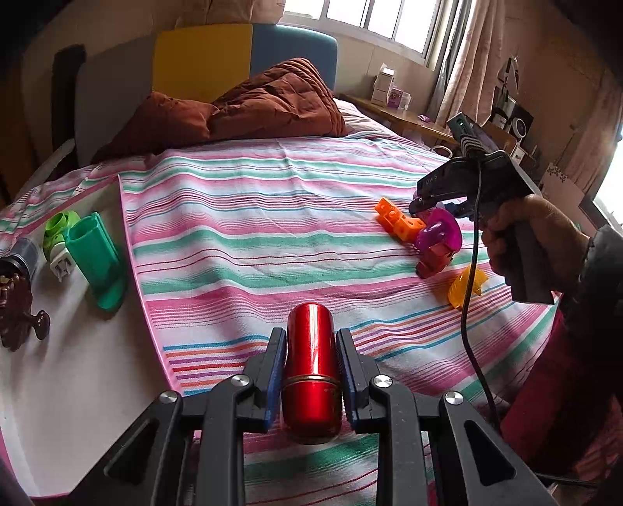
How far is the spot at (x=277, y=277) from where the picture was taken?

~0.190 m.

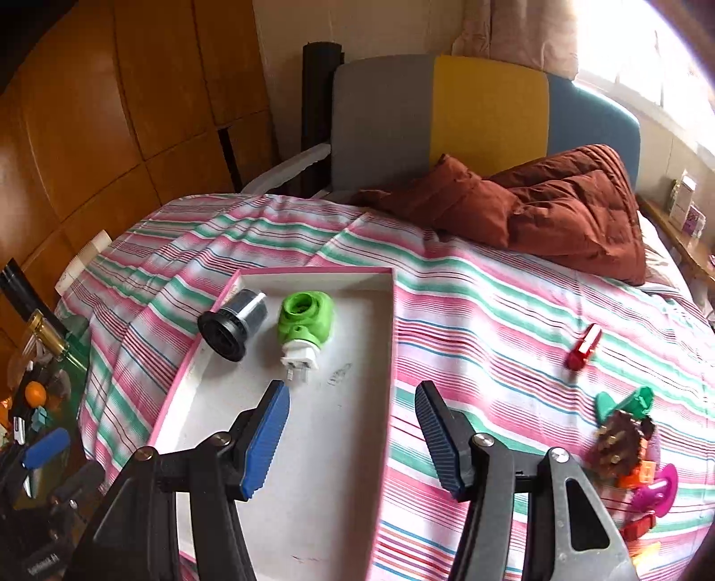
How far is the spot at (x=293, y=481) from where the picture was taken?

~0.174 m.

